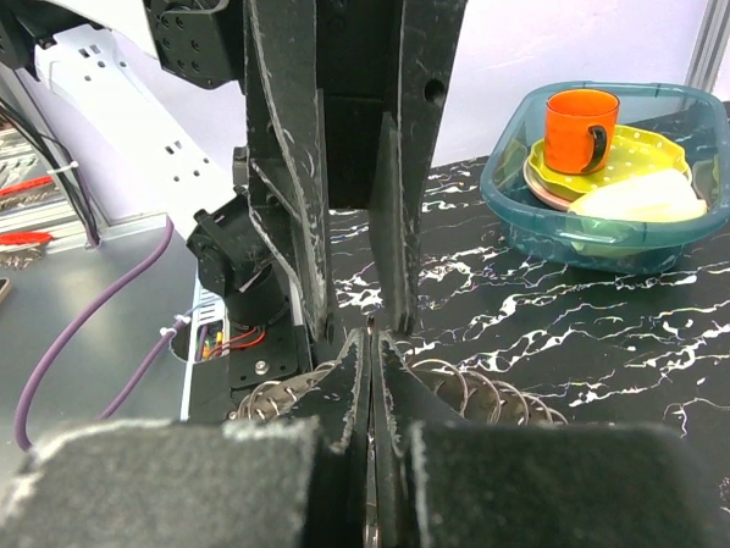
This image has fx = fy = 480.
(1) In this image, is the spot at [7, 65] over 6.8 in away from the camera?
Solution: Yes.
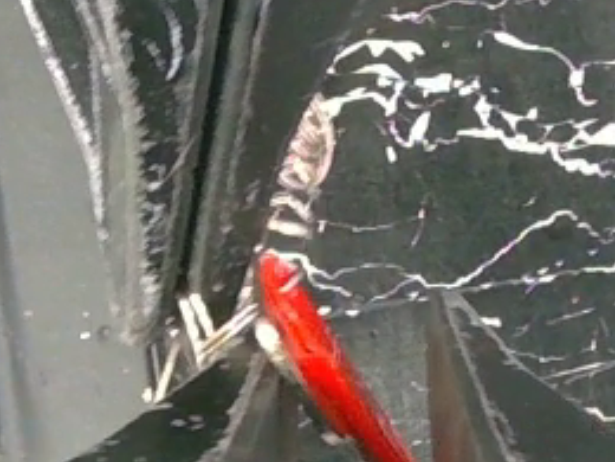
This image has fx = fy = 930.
(2) In this image, is the spot at [358, 107] over 30 in away from the camera?
Solution: No.
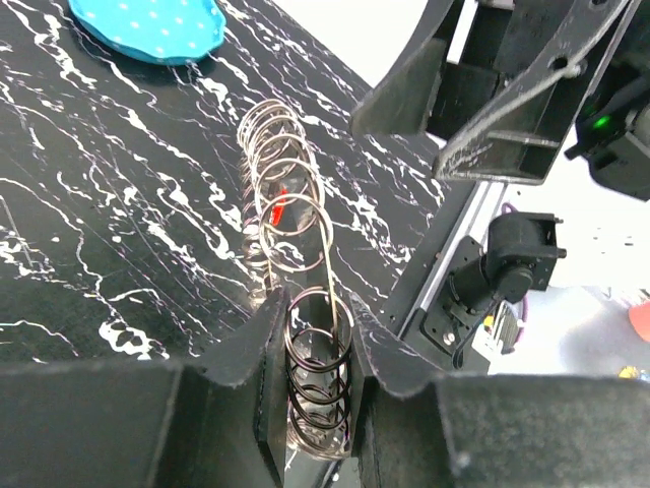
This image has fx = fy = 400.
(3) In this image, is the spot at [179, 321] over 8.8 in away from the camera?
Solution: Yes.
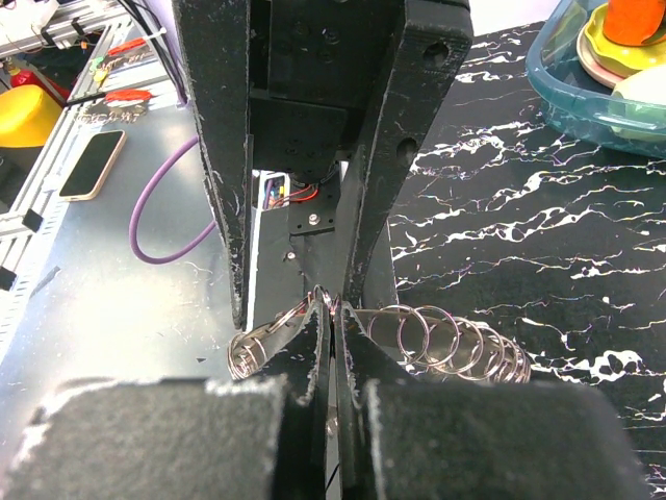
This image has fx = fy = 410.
(4) In this image, is the spot at [99, 215] over 10 in away from the camera?
Solution: Yes.
